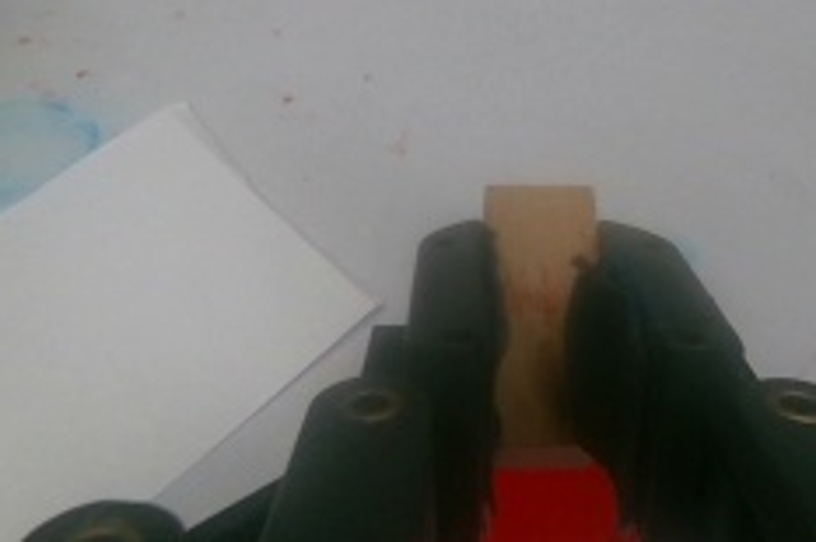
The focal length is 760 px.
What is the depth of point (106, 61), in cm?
26.1
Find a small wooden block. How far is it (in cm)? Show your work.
Position in the image: (541, 257)
Opposite edges: (541, 187), (541, 463)
Size in pixels = 463 - 187 = 276 px
Real size ≈ 4.0 cm
Depth = focal length * real size / size in pixels = 760 * 4.0 / 276 = 11.0 cm
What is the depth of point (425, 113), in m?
0.255
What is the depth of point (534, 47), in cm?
27.5
